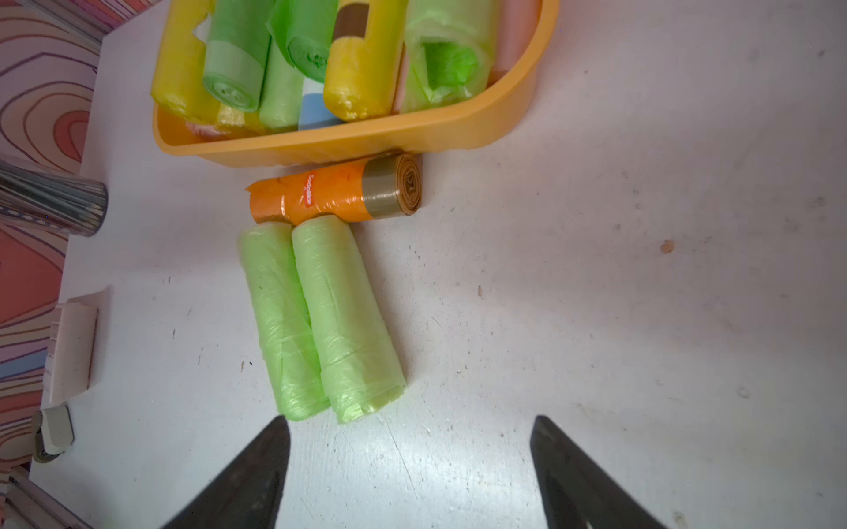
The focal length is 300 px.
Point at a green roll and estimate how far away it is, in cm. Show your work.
Location: (363, 379)
Endpoints: (305, 221), (375, 411)
Apparent size = √((375 - 305)² + (411 - 221)²) = 202 px
Physical size ≈ 13.6 cm
Distance from the camera = focal length × physical size / apparent size = 300 × 13.6 / 202 = 20.2 cm
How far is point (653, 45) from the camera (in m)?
0.189
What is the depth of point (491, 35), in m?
0.152
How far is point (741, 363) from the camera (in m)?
0.156
